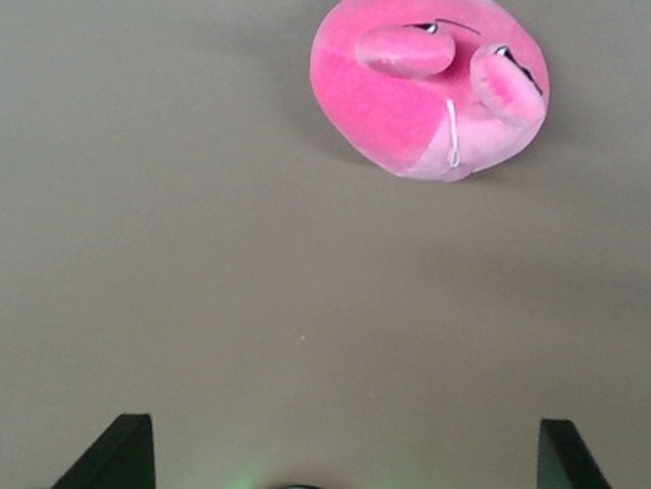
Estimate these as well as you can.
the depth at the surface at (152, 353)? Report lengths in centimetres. It's roughly 69.2 centimetres from the lens.
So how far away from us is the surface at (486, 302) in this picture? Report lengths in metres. It's 0.623 metres away.
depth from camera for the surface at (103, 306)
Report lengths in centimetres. It's 68.3 centimetres away.
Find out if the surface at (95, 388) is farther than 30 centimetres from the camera yes
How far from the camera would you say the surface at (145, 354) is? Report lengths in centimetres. I'd estimate 69.4 centimetres.
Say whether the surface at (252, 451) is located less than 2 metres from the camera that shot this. yes
